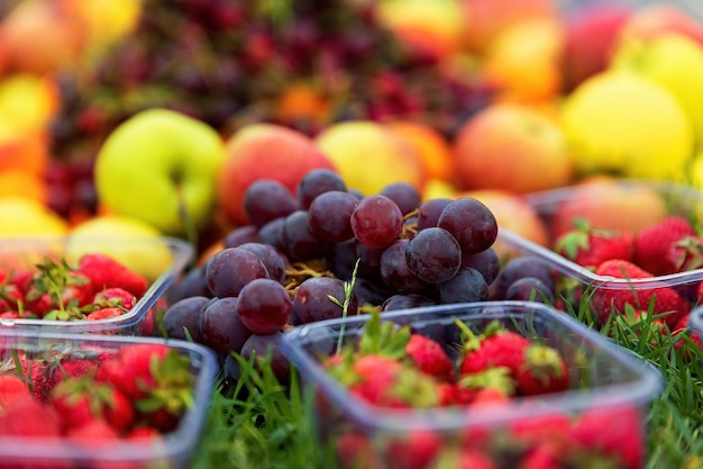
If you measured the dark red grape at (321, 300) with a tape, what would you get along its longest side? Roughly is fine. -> roughly 1 in
